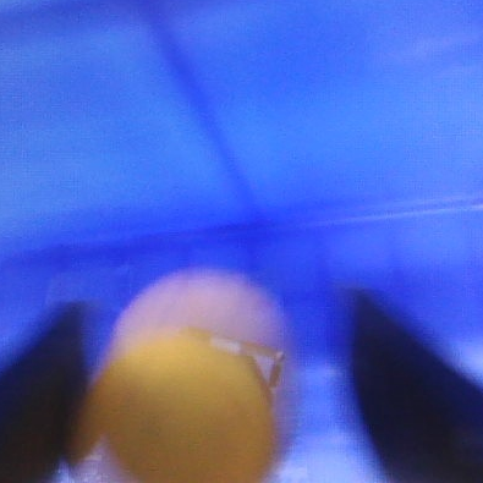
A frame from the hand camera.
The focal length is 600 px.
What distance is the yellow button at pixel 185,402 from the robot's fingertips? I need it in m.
My estimate: 0.014 m.

